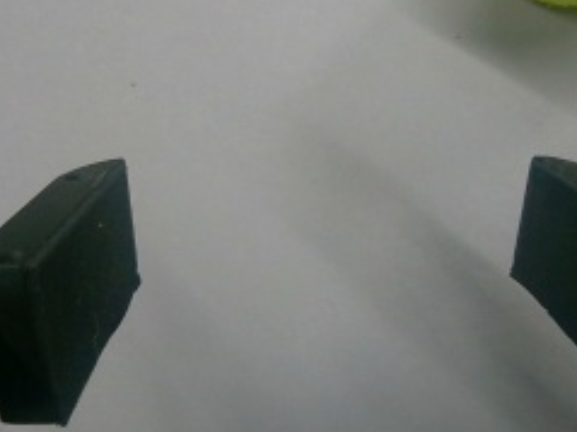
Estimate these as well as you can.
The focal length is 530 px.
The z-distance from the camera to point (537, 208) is 9.6 cm.
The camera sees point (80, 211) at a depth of 8.1 cm.
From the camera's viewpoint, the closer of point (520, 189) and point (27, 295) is point (27, 295).
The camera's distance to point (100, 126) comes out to 18.7 cm.
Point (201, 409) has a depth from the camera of 14.2 cm.
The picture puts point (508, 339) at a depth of 12.5 cm.
